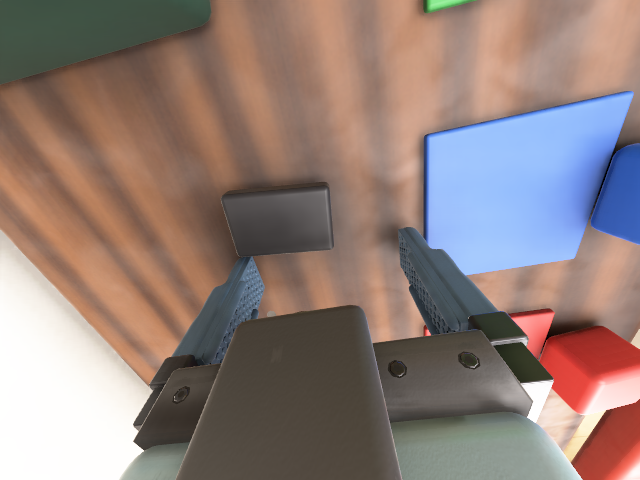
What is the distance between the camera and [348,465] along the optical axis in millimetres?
30

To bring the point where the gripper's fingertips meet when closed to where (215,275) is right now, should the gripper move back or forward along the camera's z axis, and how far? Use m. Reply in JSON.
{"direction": "forward", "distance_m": 0.019}

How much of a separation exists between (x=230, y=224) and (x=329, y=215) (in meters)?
0.06

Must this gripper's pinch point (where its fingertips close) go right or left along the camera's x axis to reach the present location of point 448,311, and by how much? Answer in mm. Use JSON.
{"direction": "right", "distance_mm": 42}

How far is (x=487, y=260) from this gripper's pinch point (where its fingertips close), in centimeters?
11.0

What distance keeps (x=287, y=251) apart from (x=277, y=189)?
0.123ft

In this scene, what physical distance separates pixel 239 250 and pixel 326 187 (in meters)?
0.06

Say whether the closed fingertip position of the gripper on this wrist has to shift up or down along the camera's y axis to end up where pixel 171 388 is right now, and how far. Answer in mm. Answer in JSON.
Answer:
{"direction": "down", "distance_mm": 31}

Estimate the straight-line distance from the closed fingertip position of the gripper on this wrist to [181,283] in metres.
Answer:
0.12

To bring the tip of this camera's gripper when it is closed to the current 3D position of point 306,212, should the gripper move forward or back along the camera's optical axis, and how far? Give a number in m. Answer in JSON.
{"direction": "back", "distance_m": 0.028}

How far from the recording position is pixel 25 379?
0.590 ft

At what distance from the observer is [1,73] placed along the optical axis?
0.338 ft

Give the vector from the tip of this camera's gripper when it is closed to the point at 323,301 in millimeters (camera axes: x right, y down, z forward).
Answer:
(-2, 36, 30)

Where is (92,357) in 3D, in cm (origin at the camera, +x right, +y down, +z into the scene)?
(-21.9, 11.3, 22.6)

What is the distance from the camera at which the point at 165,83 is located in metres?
0.12

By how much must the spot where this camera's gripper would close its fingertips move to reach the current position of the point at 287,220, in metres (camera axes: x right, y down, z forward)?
(-0.023, -0.024, -0.026)

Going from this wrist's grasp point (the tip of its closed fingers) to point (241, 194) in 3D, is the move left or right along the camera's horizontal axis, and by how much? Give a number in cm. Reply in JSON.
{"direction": "left", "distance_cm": 4.7}

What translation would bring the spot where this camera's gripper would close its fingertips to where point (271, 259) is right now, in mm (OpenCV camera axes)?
(-39, 1, 12)

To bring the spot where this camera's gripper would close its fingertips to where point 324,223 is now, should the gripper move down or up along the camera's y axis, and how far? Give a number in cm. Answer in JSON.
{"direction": "up", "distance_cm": 2.3}

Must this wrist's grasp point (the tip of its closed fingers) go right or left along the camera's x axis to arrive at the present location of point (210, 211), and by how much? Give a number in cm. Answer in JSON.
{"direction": "left", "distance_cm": 7.5}
